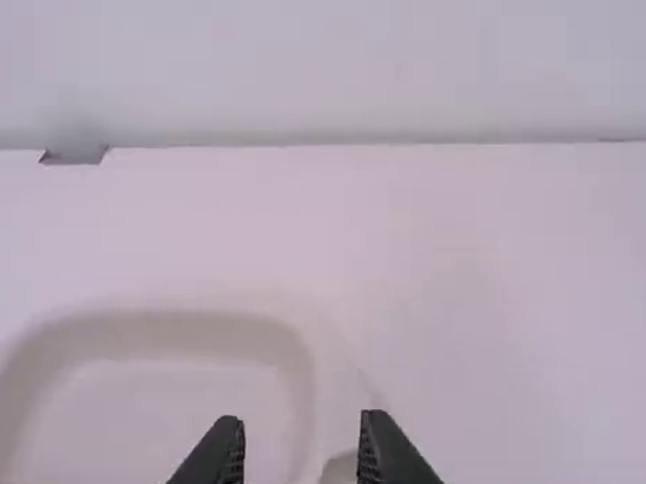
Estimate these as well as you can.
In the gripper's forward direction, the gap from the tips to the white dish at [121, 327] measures 8.4 inches.
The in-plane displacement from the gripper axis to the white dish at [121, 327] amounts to 4.5 inches left and 4.8 inches down.
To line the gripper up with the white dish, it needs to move 4.5 inches left.
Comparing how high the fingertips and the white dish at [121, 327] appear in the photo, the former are lower.
